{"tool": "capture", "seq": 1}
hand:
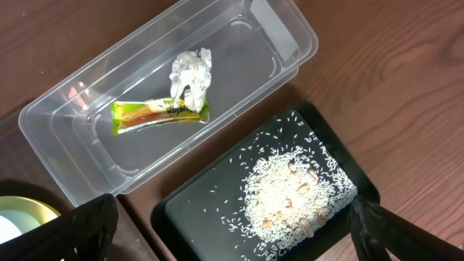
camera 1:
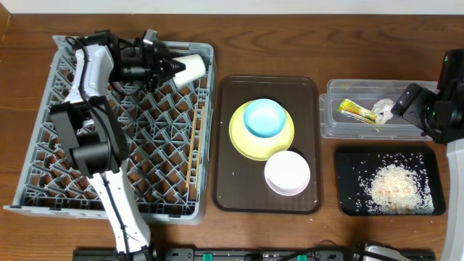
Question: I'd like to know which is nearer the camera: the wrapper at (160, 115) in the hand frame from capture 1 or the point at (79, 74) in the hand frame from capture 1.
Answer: the point at (79, 74) in the hand frame from capture 1

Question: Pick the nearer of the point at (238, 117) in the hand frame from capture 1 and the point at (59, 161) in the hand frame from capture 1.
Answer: the point at (59, 161) in the hand frame from capture 1

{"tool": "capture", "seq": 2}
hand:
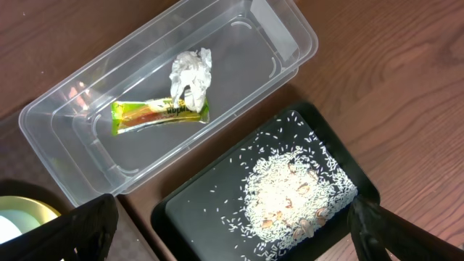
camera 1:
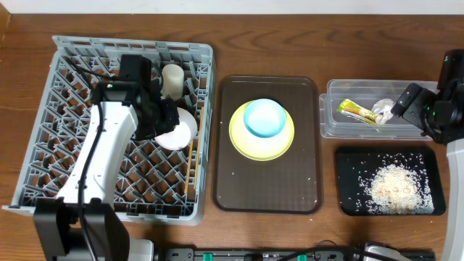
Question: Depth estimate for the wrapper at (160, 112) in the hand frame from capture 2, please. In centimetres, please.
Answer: 32.5 cm

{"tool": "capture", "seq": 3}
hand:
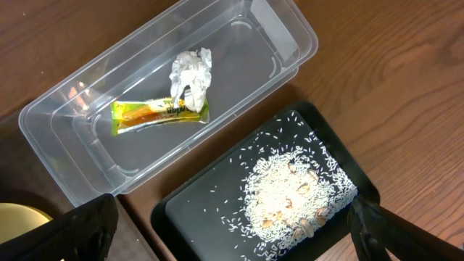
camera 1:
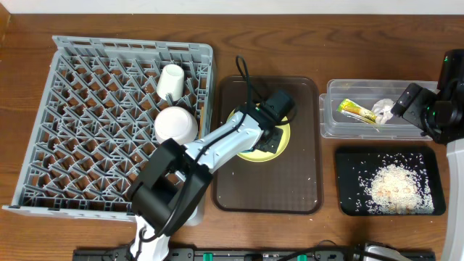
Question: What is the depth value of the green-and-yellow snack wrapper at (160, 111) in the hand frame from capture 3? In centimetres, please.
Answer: 32.5 cm

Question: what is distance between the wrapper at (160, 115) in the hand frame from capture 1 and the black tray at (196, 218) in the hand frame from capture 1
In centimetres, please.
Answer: 16.0 cm

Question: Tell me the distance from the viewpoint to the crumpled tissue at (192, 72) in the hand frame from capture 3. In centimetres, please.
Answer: 31.4 cm

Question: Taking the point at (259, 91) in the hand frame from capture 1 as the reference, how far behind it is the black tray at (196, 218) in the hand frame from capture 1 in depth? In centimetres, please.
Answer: 7.7 cm

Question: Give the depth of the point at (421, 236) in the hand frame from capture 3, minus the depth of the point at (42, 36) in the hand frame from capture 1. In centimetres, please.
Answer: -29.0 cm

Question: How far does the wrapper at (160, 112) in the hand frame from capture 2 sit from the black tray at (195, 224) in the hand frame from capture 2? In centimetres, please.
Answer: 17.2 cm

